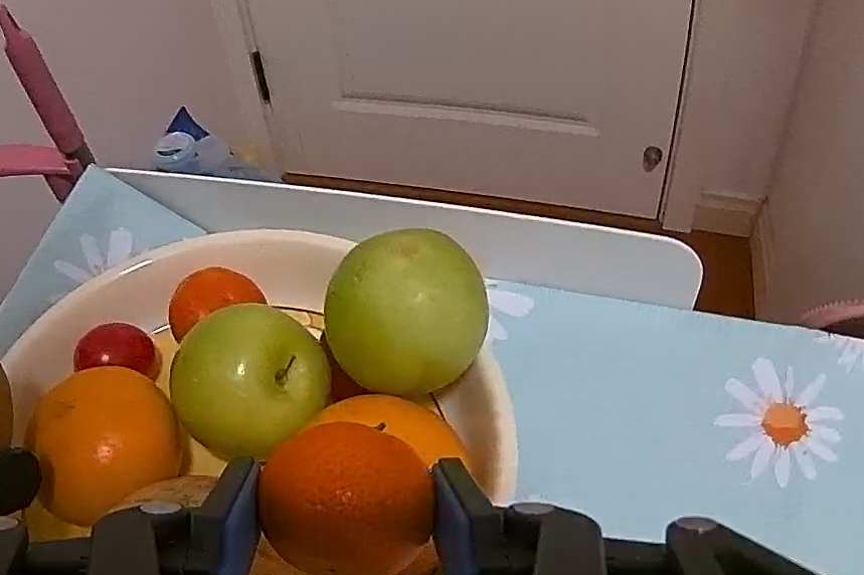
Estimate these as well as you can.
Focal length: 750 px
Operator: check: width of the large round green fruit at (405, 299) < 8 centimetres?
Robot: yes
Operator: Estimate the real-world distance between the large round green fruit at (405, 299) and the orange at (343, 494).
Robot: 10.5 centimetres
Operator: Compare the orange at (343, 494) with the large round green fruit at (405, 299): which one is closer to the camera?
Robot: the orange
